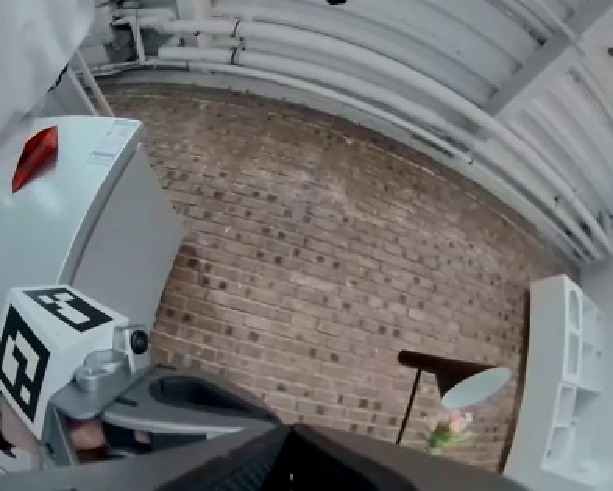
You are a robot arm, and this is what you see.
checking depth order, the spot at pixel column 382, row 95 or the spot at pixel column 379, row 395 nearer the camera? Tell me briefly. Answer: Going with the spot at pixel column 379, row 395.
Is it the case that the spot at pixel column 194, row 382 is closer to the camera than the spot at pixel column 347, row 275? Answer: Yes
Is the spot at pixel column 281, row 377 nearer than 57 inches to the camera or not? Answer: Yes
